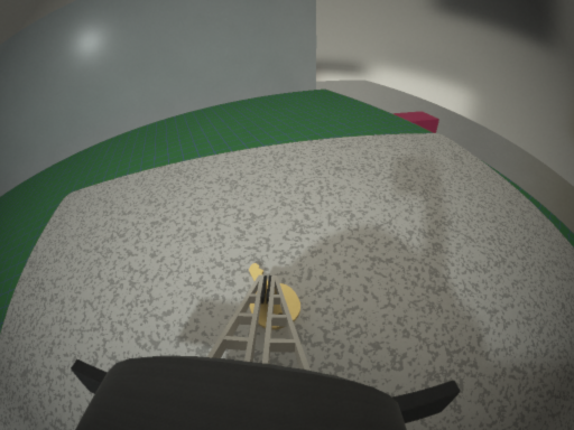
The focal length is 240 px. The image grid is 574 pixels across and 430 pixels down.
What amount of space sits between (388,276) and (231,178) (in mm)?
164

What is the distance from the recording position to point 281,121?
351mm

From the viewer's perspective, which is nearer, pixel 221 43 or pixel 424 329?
pixel 424 329

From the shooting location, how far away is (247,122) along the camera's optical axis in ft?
1.161

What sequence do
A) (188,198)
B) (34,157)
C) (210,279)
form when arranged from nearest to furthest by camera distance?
(210,279), (188,198), (34,157)

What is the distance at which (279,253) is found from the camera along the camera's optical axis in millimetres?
154

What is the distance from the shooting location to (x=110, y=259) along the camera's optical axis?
14.9 centimetres

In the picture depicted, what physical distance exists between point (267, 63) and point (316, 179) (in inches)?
17.66

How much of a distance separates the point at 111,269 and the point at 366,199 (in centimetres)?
21.2

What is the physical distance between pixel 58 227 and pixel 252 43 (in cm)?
53.0

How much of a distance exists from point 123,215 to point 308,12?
614mm

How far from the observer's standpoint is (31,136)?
0.299 metres

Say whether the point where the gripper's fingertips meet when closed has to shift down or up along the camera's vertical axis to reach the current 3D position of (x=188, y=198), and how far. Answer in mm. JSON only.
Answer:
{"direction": "up", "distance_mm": 50}

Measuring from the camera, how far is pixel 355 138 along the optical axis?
294 millimetres

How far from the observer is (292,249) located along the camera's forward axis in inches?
6.17

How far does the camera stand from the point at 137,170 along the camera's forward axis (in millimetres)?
257

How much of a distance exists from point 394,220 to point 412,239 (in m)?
0.023

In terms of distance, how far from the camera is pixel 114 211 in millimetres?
194

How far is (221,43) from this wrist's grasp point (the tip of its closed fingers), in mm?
532

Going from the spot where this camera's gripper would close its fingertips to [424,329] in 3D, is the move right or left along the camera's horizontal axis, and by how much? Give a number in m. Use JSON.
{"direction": "right", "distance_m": 0.087}

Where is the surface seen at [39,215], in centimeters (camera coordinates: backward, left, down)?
(-19.8, 33.6, 0.1)

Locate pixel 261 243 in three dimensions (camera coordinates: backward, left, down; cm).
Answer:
(-16.1, 1.7, 2.0)

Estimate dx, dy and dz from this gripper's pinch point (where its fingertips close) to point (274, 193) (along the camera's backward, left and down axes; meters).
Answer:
(-0.075, 0.000, -0.054)

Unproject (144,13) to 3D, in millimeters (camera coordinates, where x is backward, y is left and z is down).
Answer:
(-301, 294, -414)

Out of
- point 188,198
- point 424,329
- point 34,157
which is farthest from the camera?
point 34,157

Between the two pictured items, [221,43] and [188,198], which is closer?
[188,198]
